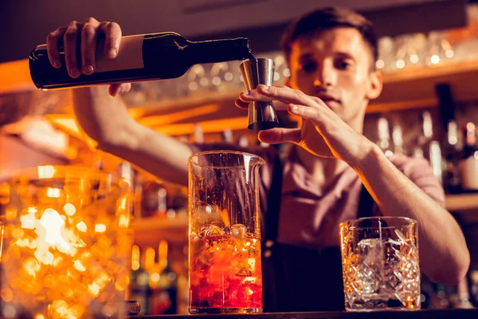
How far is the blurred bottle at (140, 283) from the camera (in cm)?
250.5
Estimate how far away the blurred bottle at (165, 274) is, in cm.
246.7
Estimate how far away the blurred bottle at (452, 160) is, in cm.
210.4
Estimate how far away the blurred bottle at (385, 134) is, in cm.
223.4
